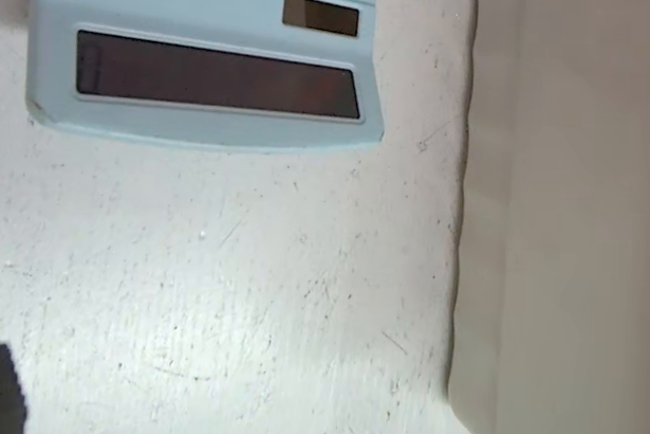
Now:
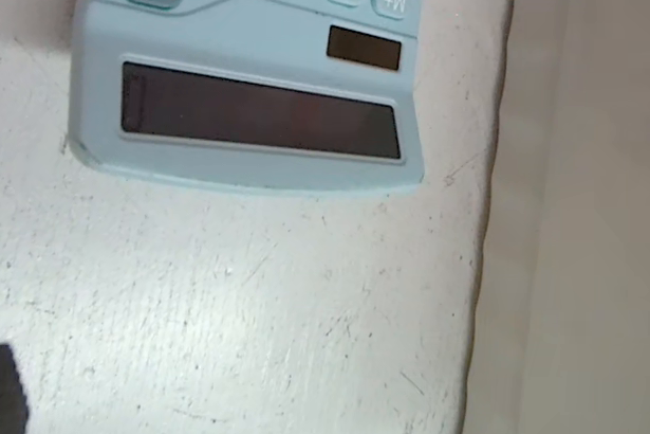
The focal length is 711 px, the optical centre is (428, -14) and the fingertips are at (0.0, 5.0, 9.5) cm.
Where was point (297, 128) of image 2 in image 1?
[255, 90]
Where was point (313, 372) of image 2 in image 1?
[293, 332]
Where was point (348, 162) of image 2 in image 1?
[307, 121]
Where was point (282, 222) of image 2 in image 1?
[254, 188]
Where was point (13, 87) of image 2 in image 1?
out of view
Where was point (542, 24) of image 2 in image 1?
out of view
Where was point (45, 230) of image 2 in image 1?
[19, 196]
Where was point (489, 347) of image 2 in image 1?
[473, 279]
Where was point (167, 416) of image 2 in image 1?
[149, 374]
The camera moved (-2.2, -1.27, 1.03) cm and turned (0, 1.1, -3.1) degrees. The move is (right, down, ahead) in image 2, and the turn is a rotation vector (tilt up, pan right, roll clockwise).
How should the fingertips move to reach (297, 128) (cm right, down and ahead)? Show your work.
Same point in image 1: (255, 90)
Lens distortion: small
Without the rotation = (255, 90) rotated by (0, -1.1, 3.1) degrees = (235, 81)
Parallax in x = 235 - 297 = -62 px
Pixels from centre = 235 - 428 = -193 px
Depth = (focal length * move right - pixels from centre * move ahead) / parallax = (711 * (-2.2) - (-193) * 1.03) / (-62) = (-1564.2 - (-198.79)) / (-62) = -1365.41 / (-62) = 22.0 cm
Right of the camera ≈ -4.0 cm
Down from the camera ≈ 4.1 cm
From the fingertips = (right, down, depth) - fingertips = (-4.0, 4.1, 22.0) - (0.0, 5.0, 9.5) = (-4.0, -0.9, 12.5) cm
If I closed now, would that point be between the fingertips? no
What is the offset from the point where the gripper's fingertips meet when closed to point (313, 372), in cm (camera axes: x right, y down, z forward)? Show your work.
Same point in image 1: (293, 332)
Lens distortion: small
Without the rotation = (293, 332) rotated by (0, -1.1, 3.1) degrees = (260, 325)
Parallax in x = 260 - 313 = -53 px
Pixels from centre = 260 - 428 = -168 px
Depth = (focal length * move right - pixels from centre * move ahead) / parallax = (711 * (-2.2) - (-168) * 1.03) / (-53) = (-1564.2 - (-173.04)) / (-53) = -1391.16 / (-53) = 26.2 cm
Right of the camera ≈ -4.3 cm
Down from the camera ≈ 13.3 cm
From the fingertips = (right, down, depth) - fingertips = (-4.3, 13.3, 26.2) - (0.0, 5.0, 9.5) = (-4.3, 8.3, 16.7) cm
If I closed now, would that point be between the fingertips? no
